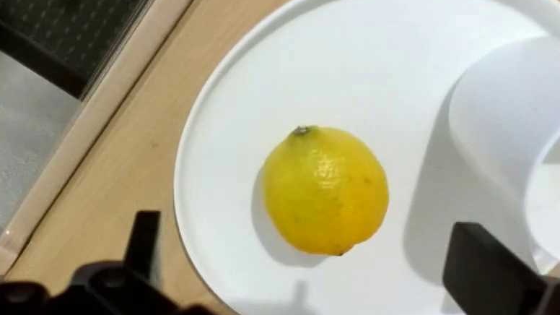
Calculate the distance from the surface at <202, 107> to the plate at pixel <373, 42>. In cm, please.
10 cm
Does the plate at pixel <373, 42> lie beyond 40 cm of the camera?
no
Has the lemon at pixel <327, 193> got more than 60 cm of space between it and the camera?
no
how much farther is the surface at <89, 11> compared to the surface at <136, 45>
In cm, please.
67 cm
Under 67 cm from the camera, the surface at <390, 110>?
yes
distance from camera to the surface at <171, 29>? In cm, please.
31 cm
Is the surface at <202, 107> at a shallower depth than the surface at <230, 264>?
yes
